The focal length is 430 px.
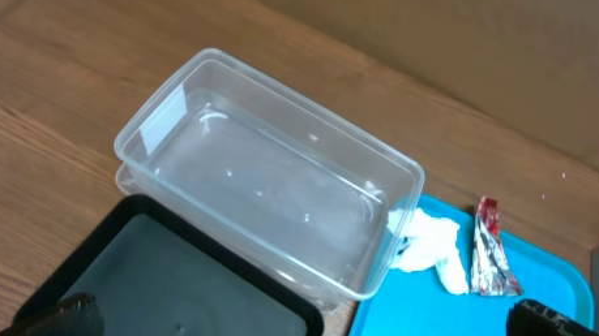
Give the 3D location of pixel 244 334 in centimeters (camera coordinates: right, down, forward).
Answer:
(-6.1, 18.5, 47.3)

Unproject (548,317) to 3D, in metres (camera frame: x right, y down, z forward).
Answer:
(0.048, 0.029, 0.081)

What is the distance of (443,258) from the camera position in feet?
1.785

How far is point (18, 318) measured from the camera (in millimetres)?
420

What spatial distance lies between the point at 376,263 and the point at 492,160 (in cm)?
31.9

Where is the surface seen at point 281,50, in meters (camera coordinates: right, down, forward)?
(-0.029, -0.190, 0.682)

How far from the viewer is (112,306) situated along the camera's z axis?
45.9 cm

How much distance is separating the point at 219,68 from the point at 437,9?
0.322m

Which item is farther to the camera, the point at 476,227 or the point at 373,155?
the point at 476,227

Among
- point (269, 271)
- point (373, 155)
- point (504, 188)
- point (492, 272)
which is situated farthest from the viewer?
point (504, 188)

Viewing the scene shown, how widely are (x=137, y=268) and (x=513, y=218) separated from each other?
525 mm

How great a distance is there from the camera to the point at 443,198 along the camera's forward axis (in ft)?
2.023

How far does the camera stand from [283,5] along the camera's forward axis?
2.385 ft

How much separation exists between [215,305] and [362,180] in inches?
9.70

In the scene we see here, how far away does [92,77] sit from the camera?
588 millimetres

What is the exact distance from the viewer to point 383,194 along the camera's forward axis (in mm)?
572

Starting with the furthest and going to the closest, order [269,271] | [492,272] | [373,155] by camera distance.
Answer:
[492,272] > [373,155] > [269,271]

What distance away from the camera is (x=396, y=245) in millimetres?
455

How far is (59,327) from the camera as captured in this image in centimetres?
8.0

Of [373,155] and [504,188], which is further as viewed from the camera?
[504,188]

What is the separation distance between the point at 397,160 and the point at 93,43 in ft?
1.516

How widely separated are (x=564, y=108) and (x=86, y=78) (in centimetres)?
70.1

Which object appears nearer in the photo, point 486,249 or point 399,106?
point 486,249
